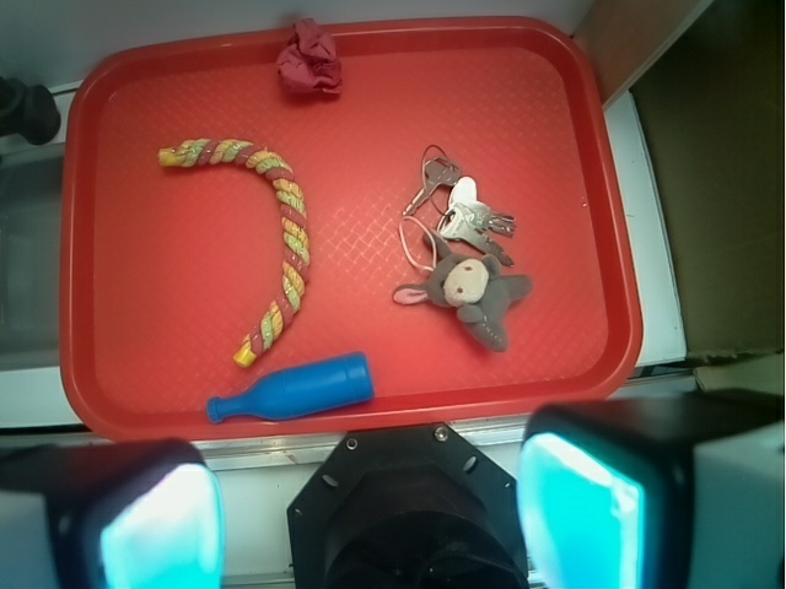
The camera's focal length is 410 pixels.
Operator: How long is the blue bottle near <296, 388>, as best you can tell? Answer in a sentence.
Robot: The real-world length of the blue bottle near <296, 388> comes to approximately 0.109 m.
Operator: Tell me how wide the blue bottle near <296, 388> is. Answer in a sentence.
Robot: The physical width of the blue bottle near <296, 388> comes out to 0.031 m.
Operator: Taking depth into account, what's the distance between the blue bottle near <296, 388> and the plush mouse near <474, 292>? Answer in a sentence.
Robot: The distance of the blue bottle near <296, 388> from the plush mouse near <474, 292> is about 0.125 m.
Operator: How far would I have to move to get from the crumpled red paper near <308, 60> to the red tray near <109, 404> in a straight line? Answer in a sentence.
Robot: The red tray near <109, 404> lies at a distance from the crumpled red paper near <308, 60> of about 0.273 m.
